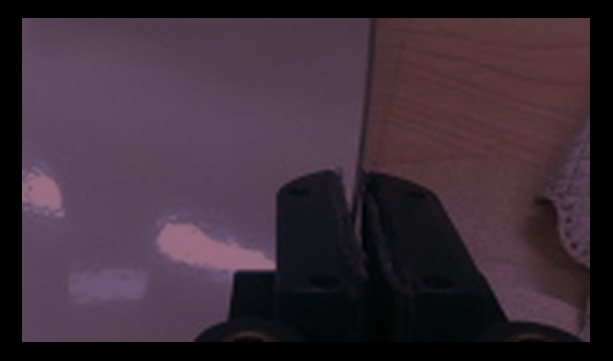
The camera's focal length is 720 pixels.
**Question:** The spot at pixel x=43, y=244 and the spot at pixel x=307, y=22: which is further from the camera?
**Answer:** That's the spot at pixel x=307, y=22.

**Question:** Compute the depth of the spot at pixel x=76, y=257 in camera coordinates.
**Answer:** Around 132 mm.

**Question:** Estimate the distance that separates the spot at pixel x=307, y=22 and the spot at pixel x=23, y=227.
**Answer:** 75 mm

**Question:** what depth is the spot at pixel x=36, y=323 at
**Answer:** 125 mm or so.

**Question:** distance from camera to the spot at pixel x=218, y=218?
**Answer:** Depth: 135 mm.

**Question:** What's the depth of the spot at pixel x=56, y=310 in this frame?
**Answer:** Maybe 127 mm.

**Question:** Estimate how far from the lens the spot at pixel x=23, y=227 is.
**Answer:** Looks like 136 mm.

